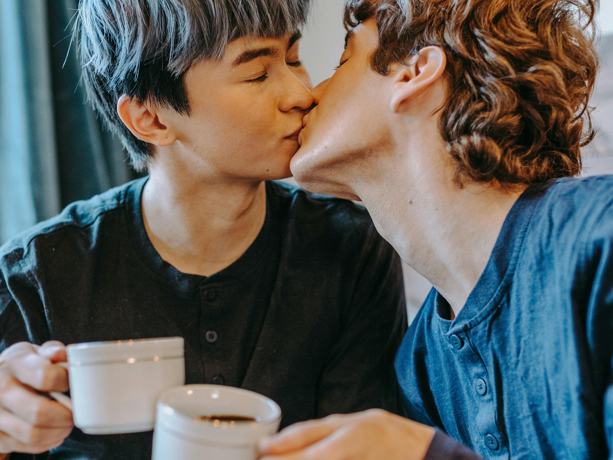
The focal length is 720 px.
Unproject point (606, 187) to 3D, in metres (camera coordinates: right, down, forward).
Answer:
(0.33, -0.05, 0.78)

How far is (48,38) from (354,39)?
1.31 metres

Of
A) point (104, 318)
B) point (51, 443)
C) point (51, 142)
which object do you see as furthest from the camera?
point (51, 142)

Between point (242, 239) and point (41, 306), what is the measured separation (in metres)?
0.36

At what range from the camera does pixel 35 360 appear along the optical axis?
77 cm

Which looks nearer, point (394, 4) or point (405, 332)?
point (394, 4)

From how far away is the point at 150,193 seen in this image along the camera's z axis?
1.32m

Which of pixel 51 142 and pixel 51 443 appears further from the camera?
pixel 51 142

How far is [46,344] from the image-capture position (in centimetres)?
78

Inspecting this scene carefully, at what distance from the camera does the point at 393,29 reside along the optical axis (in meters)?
1.08

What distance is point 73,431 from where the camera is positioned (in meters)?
1.19

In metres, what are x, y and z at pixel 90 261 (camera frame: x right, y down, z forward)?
(-0.37, 0.05, 1.21)

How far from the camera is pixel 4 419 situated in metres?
0.80

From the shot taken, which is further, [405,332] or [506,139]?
[405,332]

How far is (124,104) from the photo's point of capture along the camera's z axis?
1.28 meters

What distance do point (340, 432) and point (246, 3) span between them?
2.62ft

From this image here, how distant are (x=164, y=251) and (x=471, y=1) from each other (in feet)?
2.11

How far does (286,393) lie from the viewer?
122 cm

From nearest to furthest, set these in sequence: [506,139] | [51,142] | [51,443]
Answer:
[51,443], [506,139], [51,142]

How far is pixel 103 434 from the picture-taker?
99 centimetres

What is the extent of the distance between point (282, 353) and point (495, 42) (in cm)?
60

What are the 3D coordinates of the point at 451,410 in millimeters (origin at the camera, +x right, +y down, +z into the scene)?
(215, 266, 1045)

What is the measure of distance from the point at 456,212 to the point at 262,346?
43 centimetres
